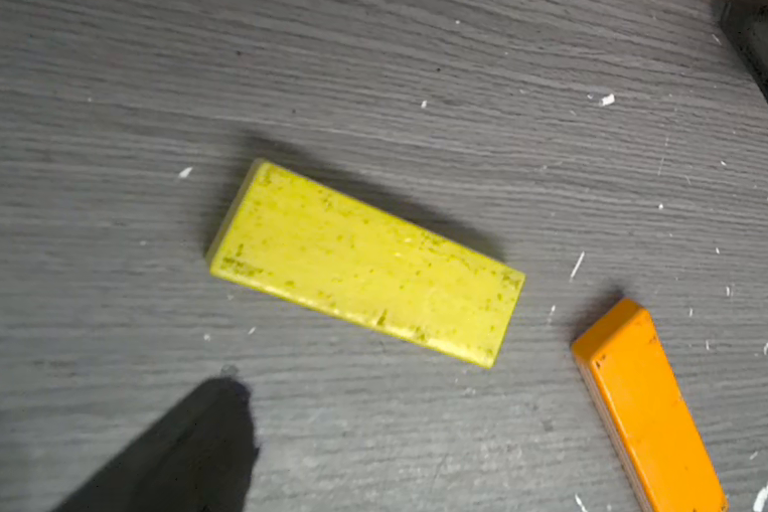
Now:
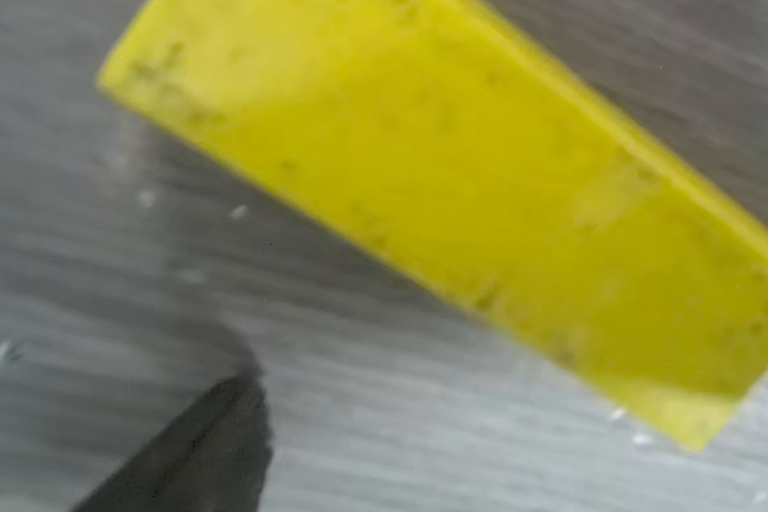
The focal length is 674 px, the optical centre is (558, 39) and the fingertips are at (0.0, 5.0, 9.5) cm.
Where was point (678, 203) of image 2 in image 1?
[451, 251]
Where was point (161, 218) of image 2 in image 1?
[215, 345]
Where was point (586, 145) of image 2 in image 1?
[409, 236]
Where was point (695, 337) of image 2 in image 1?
[475, 308]
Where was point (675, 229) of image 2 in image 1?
[453, 262]
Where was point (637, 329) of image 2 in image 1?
[449, 312]
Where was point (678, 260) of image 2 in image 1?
[458, 275]
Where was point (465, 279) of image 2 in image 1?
[371, 311]
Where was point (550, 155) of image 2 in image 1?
[395, 245]
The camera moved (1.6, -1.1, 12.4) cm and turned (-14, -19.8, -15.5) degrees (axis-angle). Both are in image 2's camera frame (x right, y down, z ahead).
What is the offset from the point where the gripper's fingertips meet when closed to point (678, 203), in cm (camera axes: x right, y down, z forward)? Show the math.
In image 1: (451, 251)
Lens distortion: small, but non-square pixels can throw off triangulation
Estimated depth ≈ 8.2 cm
Right of the camera = (x − centre x) × depth ÷ focal length = (678 − 558) × 8.2 ÷ 674 = 1.5 cm
Down from the camera = (y − centre y) × depth ÷ focal length = (203 − 39) × 8.2 ÷ 674 = 2.0 cm
Offset = (right, down, depth) − fingertips = (1.5, 2.0, 8.2) − (0.0, 5.0, 9.5) = (1.5, -3.0, -1.3) cm
Would the fingertips close on that exact spot? no
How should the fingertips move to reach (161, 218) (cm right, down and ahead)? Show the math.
In image 1: (215, 345)
Lens distortion: small
Without the rotation = (215, 345) rotated by (14, 19.8, 15.5) degrees = (447, 86)
Parallax in x = 447 − 161 = 286 px
Pixels from centre = 447 − 558 = -111 px
Depth = (focal length × move right − pixels from centre × move ahead) ÷ parallax = (674 × 1.6 − (-111) × 12.4) ÷ 286 = (1078.4 − (-1376.4)) ÷ 286 = 2454.8 ÷ 286 = 8.6 cm
Right of the camera = (x − centre x) × depth ÷ focal length = (161 − 558) × 8.6 ÷ 674 = -5.1 cm
Down from the camera = (y − centre y) × depth ÷ focal length = (218 − 39) × 8.6 ÷ 674 = 2.3 cm
Offset = (right, down, depth) − fingertips = (-5.1, 2.3, 8.6) − (0.0, 5.0, 9.5) = (-5.1, -2.7, -0.9) cm
Would the fingertips close on that exact spot? no
